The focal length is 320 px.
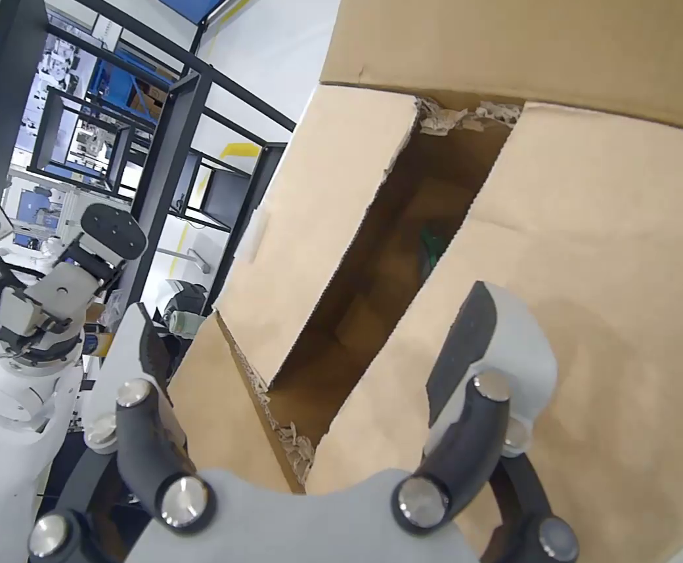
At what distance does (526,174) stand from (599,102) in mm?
36

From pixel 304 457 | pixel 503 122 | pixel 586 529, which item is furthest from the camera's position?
pixel 304 457

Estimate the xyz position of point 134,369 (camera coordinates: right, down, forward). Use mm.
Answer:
(-57, 25, 83)

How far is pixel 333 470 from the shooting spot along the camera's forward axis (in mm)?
179

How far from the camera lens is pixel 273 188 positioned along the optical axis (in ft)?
0.939

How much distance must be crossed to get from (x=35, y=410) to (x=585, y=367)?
18.99 inches

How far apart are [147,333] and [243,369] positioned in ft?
0.622

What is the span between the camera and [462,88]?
0.539 feet

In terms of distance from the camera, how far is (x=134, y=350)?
0.287 feet

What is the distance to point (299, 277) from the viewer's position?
0.794ft

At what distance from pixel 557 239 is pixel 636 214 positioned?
25 mm

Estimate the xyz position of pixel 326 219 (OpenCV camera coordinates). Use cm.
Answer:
(-1.4, -4.2, 23.1)

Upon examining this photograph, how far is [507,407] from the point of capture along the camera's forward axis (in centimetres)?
7.4

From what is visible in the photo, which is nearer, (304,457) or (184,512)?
(184,512)

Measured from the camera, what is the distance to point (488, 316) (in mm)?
87

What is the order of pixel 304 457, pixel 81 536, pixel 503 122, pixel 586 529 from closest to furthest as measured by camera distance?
pixel 81 536, pixel 586 529, pixel 503 122, pixel 304 457

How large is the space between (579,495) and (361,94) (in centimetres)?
24.1

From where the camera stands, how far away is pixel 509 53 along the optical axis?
146mm

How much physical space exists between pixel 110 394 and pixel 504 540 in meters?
0.102

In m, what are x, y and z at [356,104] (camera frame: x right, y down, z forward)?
(0.009, -0.126, 0.224)

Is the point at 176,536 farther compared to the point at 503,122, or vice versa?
the point at 503,122

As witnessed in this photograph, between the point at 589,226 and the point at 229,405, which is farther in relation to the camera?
the point at 229,405

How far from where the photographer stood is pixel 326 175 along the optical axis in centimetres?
23.7
